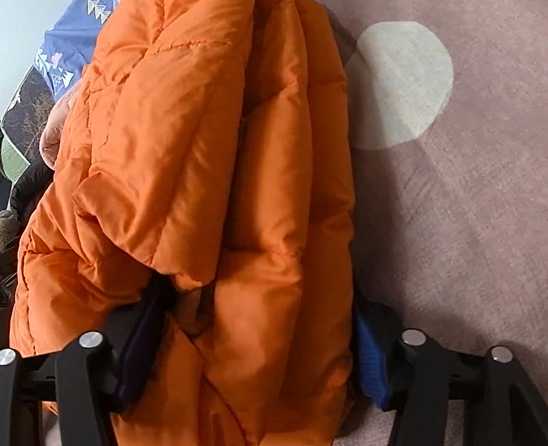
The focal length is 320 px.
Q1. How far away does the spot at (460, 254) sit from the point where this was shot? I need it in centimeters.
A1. 9.4 cm.

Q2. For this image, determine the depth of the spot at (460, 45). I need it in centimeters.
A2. 10.8 cm.

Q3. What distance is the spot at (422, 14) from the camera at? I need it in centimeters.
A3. 12.4 cm.

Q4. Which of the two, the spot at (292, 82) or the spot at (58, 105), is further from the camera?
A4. The spot at (58, 105).

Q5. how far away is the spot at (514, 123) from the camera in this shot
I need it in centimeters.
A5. 8.8 cm.

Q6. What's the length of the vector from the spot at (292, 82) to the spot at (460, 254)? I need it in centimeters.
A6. 8.2 cm.

